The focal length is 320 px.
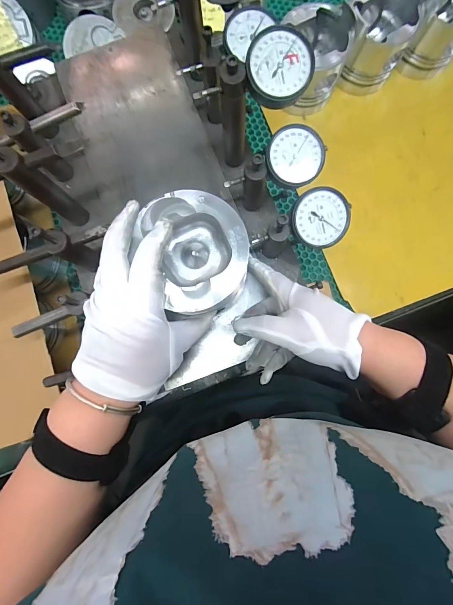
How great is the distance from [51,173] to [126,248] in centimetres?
22.6

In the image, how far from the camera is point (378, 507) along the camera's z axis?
0.131 metres

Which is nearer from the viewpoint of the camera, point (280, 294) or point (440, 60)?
point (280, 294)

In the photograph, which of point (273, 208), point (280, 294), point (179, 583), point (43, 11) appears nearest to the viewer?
point (179, 583)

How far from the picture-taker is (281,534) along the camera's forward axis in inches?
5.06

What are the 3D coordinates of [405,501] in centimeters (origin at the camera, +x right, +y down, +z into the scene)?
(7.3, 8.2, 13.0)

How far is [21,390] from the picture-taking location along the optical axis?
381 millimetres

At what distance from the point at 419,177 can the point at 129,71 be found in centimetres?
45.6

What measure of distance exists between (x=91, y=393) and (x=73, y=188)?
0.265 metres

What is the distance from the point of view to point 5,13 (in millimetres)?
443

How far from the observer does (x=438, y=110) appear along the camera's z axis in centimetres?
54.6

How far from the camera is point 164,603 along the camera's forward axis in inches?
4.67

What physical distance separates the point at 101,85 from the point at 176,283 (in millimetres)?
305

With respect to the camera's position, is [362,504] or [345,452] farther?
[345,452]

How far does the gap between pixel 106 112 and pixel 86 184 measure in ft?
0.307

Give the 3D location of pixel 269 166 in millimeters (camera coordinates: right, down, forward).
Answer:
(40, -127, 297)

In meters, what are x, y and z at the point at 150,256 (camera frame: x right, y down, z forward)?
(-0.057, -0.034, 0.237)

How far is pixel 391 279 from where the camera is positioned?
0.491m

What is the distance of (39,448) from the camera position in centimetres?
25.0

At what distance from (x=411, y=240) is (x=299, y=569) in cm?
50.5

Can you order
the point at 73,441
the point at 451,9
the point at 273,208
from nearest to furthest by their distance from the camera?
1. the point at 73,441
2. the point at 273,208
3. the point at 451,9

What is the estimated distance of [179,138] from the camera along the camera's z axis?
38.4 cm

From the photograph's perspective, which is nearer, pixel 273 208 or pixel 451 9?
pixel 273 208
